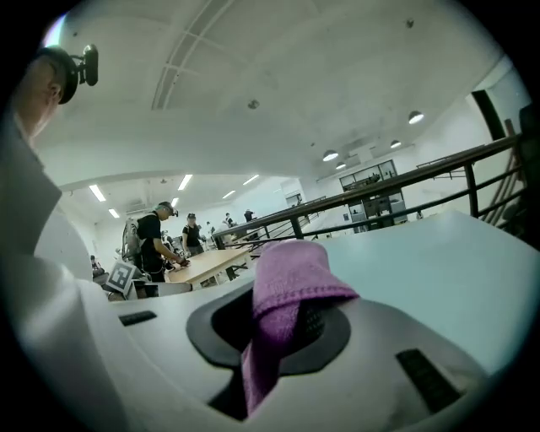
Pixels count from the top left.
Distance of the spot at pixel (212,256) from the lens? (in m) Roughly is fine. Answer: 1.47 m.
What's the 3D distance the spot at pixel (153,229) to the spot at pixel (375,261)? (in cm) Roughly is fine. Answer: 179 cm.
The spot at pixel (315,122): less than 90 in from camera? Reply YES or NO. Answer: NO.
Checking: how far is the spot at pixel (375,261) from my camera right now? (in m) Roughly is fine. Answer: 0.39 m.
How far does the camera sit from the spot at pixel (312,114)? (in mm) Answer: 2869 mm.
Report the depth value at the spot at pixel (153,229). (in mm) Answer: 1065 mm.
